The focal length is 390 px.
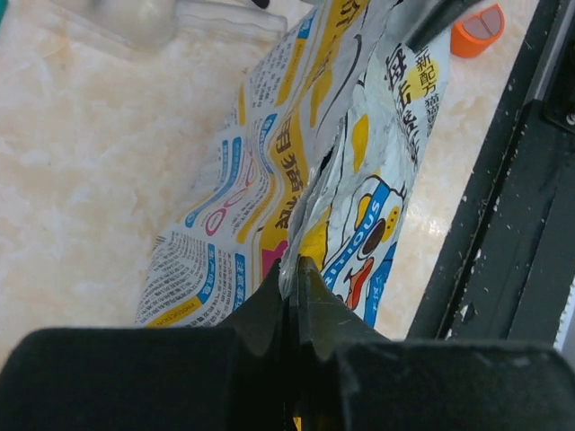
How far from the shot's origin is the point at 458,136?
1.449ft

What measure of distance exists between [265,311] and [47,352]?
62mm

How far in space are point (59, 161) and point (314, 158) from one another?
33.2cm

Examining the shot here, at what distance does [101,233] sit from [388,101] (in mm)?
310

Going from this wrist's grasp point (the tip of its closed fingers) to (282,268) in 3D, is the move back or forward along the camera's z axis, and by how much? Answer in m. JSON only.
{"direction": "back", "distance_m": 0.022}

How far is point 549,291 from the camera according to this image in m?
0.42

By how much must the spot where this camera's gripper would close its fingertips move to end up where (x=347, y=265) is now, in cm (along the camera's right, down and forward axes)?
(2.6, 0.5, 4.0)

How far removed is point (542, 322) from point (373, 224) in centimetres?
34.1

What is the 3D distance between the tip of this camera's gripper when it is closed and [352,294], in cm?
7.4

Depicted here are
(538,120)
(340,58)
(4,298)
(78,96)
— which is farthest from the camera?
(538,120)

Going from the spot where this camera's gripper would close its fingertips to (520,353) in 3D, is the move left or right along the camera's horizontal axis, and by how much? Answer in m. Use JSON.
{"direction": "right", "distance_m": 0.017}

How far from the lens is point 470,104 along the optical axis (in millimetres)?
450

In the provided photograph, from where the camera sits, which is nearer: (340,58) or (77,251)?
(340,58)

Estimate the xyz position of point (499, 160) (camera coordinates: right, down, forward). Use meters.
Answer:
(0.252, -0.066, 0.454)

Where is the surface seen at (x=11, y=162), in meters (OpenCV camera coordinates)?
(-0.265, -0.051, 0.374)

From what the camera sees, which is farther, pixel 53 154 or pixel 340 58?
pixel 53 154

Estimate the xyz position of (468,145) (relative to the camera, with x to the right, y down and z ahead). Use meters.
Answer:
(0.209, -0.081, 0.442)

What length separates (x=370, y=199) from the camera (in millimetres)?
183

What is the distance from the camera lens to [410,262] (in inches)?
16.22

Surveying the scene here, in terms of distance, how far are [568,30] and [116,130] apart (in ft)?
1.79

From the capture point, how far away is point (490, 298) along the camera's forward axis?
0.41 meters

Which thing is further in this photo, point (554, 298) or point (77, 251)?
point (554, 298)

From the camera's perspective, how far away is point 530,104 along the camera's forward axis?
45.9 centimetres

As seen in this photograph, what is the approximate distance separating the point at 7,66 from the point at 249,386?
0.47 meters

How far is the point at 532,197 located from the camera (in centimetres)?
43.9

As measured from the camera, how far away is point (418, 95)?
19.0 centimetres

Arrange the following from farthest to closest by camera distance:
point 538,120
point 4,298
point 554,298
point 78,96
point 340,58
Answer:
point 538,120, point 554,298, point 78,96, point 4,298, point 340,58
